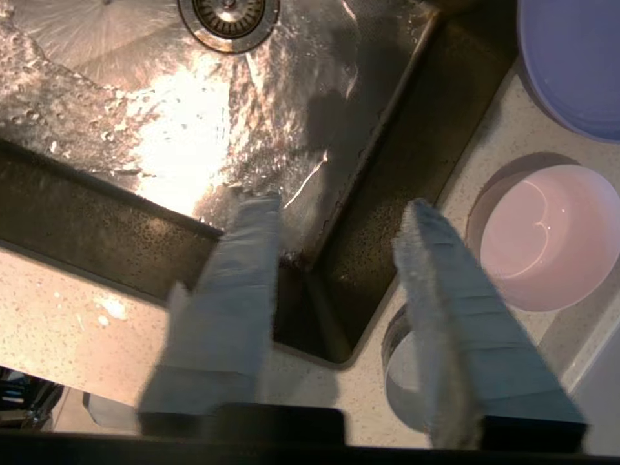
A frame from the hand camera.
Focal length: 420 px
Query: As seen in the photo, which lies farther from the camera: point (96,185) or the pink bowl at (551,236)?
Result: Point (96,185).
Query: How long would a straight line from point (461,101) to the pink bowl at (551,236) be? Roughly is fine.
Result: Approx. 147 mm.
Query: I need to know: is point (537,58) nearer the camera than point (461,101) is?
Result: Yes.
